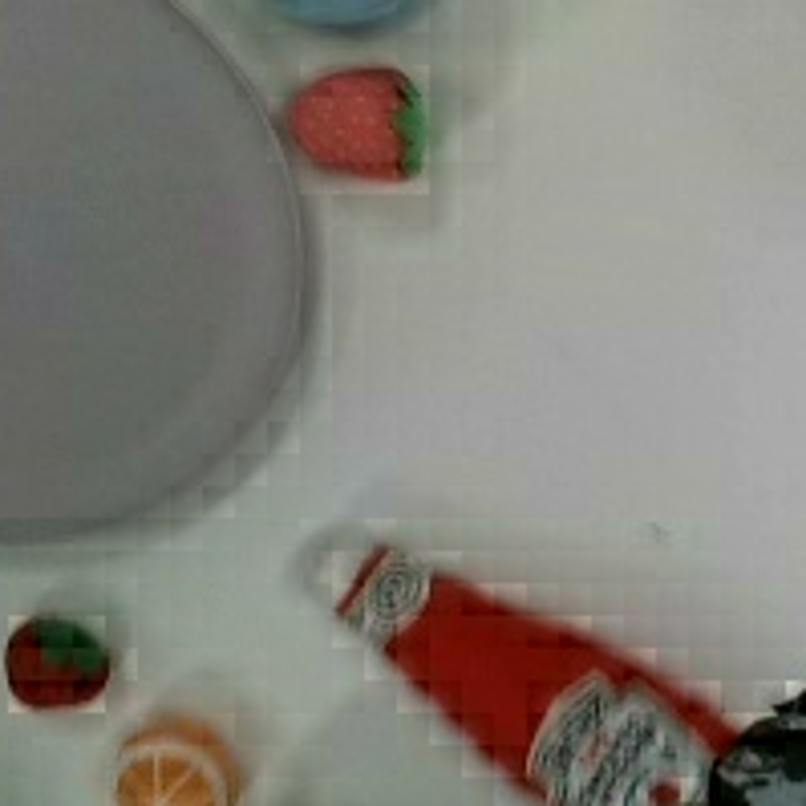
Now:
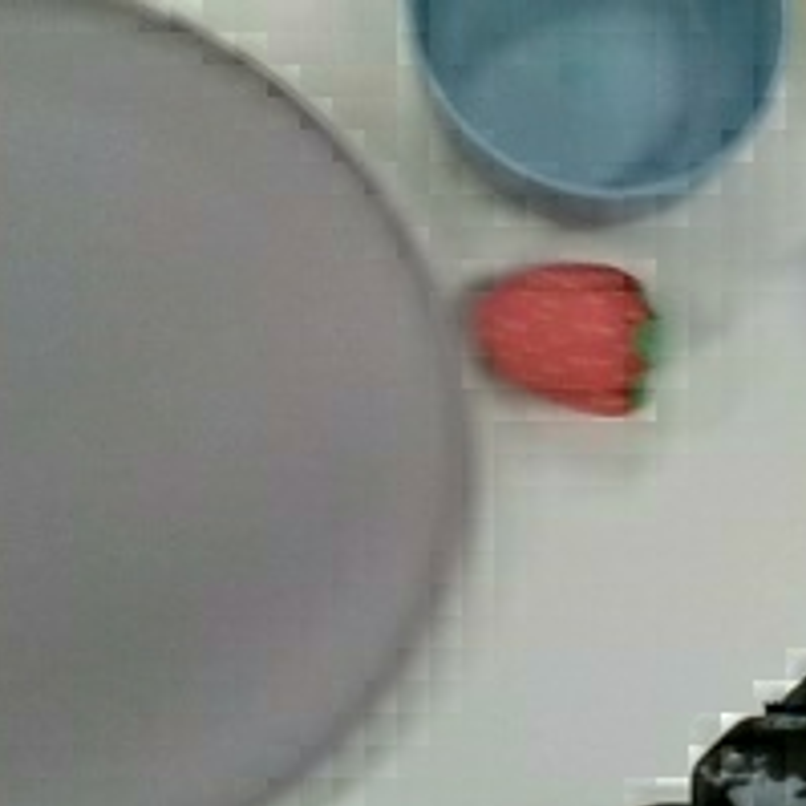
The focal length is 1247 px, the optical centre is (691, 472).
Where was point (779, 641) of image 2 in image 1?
out of view
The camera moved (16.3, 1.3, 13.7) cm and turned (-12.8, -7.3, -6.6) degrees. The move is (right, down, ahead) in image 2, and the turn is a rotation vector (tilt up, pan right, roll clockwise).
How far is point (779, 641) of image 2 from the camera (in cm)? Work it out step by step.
Same point in image 1: out of view, so can't triangulate
Depth ≈ 44.9 cm
